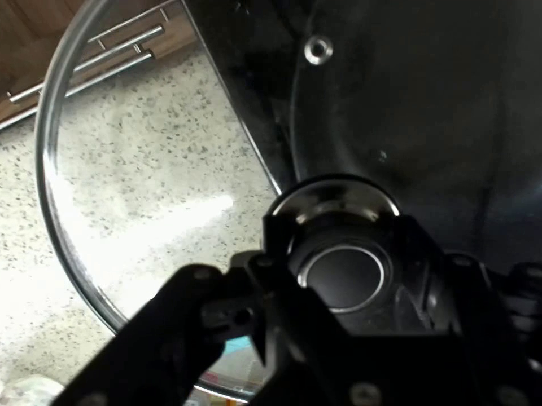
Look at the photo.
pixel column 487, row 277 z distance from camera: 123 mm
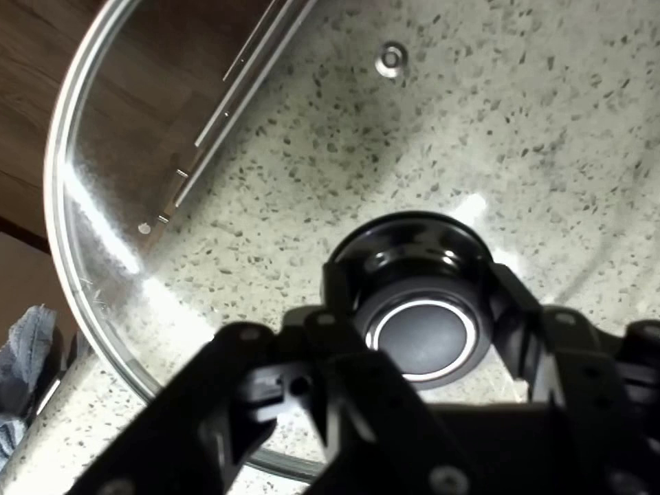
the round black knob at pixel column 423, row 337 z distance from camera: 155 mm
